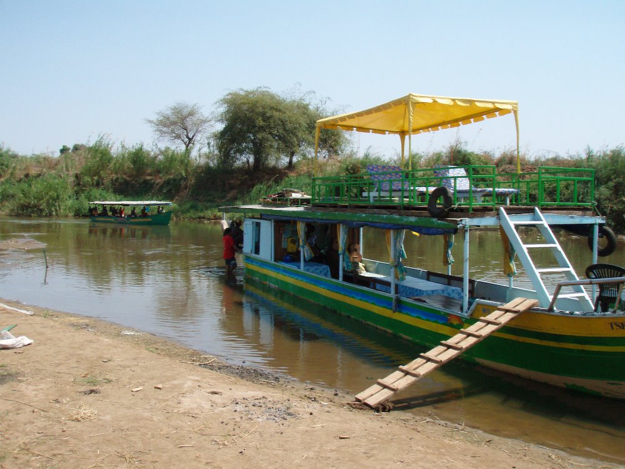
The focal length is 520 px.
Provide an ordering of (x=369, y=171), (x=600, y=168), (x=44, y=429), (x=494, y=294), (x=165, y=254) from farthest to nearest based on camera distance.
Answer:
(x=600, y=168) → (x=165, y=254) → (x=369, y=171) → (x=494, y=294) → (x=44, y=429)

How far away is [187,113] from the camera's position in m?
62.3

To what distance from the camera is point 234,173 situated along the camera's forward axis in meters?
51.0

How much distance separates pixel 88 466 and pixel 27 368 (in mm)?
3042

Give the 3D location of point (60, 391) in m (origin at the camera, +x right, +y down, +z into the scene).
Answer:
(-3.04, 1.89, 6.26)

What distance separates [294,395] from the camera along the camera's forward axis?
7.22m

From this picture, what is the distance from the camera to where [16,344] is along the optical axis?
309 inches

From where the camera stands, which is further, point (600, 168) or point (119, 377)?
point (600, 168)

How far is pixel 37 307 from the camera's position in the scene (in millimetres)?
12469

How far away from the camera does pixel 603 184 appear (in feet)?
98.2

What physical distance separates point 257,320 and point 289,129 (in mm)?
35780

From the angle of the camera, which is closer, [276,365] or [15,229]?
[276,365]

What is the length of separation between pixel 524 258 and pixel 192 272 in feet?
42.9

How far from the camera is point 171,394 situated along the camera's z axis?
6.45 meters

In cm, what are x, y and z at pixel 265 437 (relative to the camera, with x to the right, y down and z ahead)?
(-48, 210, 538)

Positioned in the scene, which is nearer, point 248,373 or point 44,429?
point 44,429

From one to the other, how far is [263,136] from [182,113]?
20.8 meters

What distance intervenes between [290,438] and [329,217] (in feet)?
22.8

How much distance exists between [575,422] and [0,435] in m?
6.67

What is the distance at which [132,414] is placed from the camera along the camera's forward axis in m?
5.73

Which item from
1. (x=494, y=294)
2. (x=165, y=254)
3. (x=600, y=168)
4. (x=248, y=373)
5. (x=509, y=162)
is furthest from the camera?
(x=509, y=162)

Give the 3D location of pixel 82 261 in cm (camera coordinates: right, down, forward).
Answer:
(-907, 107, 2047)

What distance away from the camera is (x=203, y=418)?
5.77 metres
